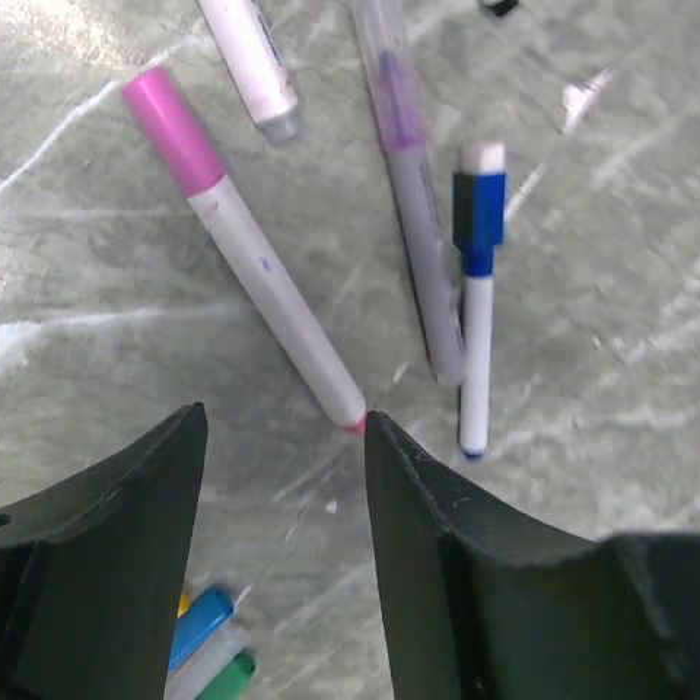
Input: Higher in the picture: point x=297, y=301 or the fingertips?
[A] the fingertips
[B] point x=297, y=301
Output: [B] point x=297, y=301
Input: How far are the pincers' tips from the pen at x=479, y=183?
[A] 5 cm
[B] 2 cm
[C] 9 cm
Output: [C] 9 cm
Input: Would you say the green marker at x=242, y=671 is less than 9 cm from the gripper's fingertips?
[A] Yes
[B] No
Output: [B] No
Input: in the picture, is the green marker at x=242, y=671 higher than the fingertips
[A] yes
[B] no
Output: [B] no
